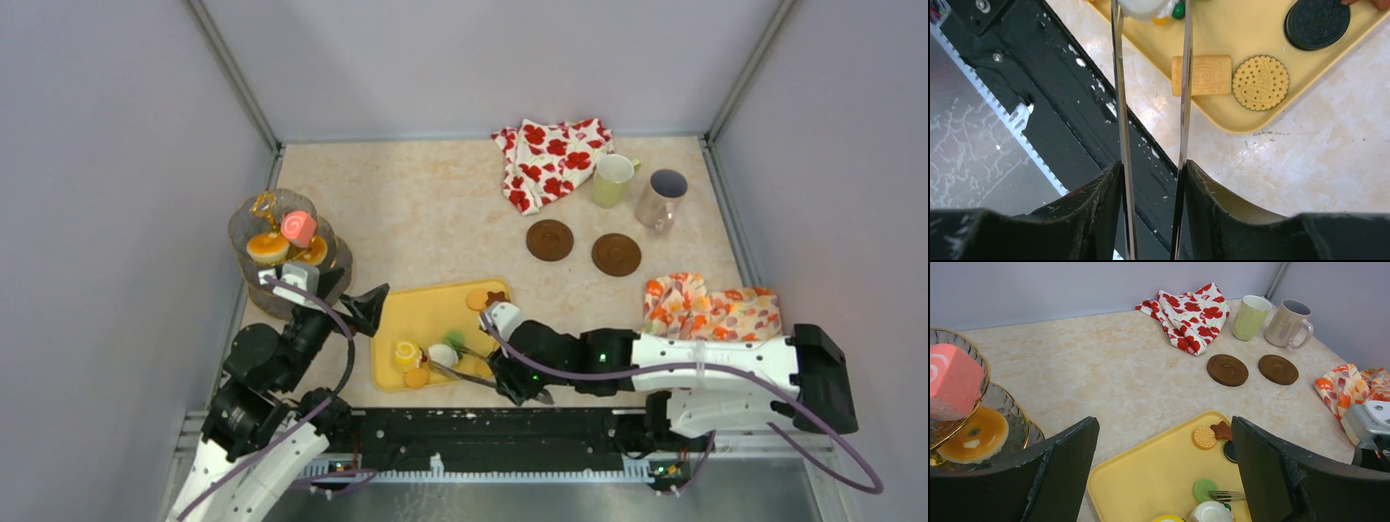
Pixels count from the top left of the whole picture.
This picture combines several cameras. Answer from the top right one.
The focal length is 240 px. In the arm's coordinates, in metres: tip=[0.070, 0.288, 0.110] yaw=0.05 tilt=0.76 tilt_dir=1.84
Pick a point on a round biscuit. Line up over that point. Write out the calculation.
Round biscuit: pixel (1260, 82)
Going straight down, the gripper lands at: (1174, 138)
Offset right in the picture ≈ 0.079 m
Offset up in the picture ≈ 0.057 m
Picture right, in the arm's axes = (cos(yaw), sin(yaw)) = (cos(0.05), sin(0.05)) = (0.999, 0.050)
Picture up, in the arm's axes = (-sin(yaw), cos(yaw)) = (-0.050, 0.999)
Move = offset right * picture right + offset up * picture up = 0.079 * (0.999, 0.050) + 0.057 * (-0.050, 0.999) = (0.076, 0.061) m
Target = tip + move = (0.070, 0.288) + (0.076, 0.061) = (0.146, 0.349) m
Distance to move = sqrt(0.076^2 + 0.061^2) = 0.097 m
Lined up to begin with (within 0.02 m)? 0.097 >= 0.02, so no
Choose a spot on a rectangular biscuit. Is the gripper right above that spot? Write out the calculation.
Rectangular biscuit: pixel (1209, 75)
Going straight down, the gripper lands at: (1174, 138)
Offset right in the picture ≈ 0.034 m
Offset up in the picture ≈ 0.063 m
Picture right, in the arm's axes = (cos(yaw), sin(yaw)) = (cos(0.05), sin(0.05)) = (0.999, 0.050)
Picture up, in the arm's axes = (-sin(yaw), cos(yaw)) = (-0.050, 0.999)
Move = offset right * picture right + offset up * picture up = 0.034 * (0.999, 0.050) + 0.063 * (-0.050, 0.999) = (0.031, 0.065) m
Target = tip + move = (0.070, 0.288) + (0.031, 0.065) = (0.101, 0.353) m
Distance to move = sqrt(0.031^2 + 0.065^2) = 0.072 m
Lined up (within 0.02 m)? 0.072 >= 0.02, so no
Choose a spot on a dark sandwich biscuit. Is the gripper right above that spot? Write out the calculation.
Dark sandwich biscuit: pixel (1317, 24)
Going straight down, the gripper lands at: (1174, 138)
Offset right in the picture ≈ 0.119 m
Offset up in the picture ≈ 0.103 m
Picture right, in the arm's axes = (cos(yaw), sin(yaw)) = (cos(0.05), sin(0.05)) = (0.999, 0.050)
Picture up, in the arm's axes = (-sin(yaw), cos(yaw)) = (-0.050, 0.999)
Move = offset right * picture right + offset up * picture up = 0.119 * (0.999, 0.050) + 0.103 * (-0.050, 0.999) = (0.114, 0.109) m
Target = tip + move = (0.070, 0.288) + (0.114, 0.109) = (0.184, 0.397) m
Distance to move = sqrt(0.114^2 + 0.109^2) = 0.158 m
Lined up (within 0.02 m)? 0.158 >= 0.02, so no
